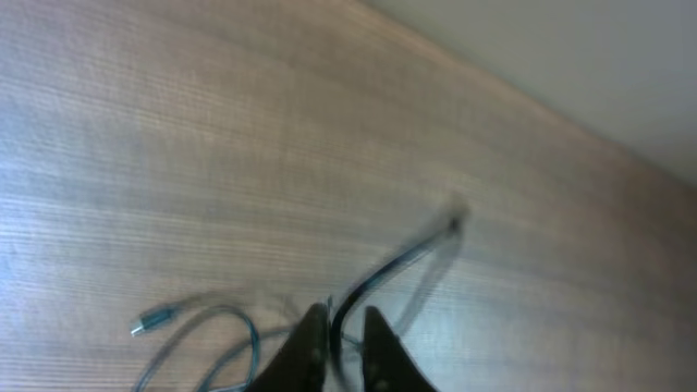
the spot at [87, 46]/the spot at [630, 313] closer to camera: The spot at [87, 46].
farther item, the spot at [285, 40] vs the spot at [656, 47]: The spot at [656, 47].
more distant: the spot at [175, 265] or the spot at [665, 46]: The spot at [665, 46].
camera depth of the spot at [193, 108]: 0.261 metres.
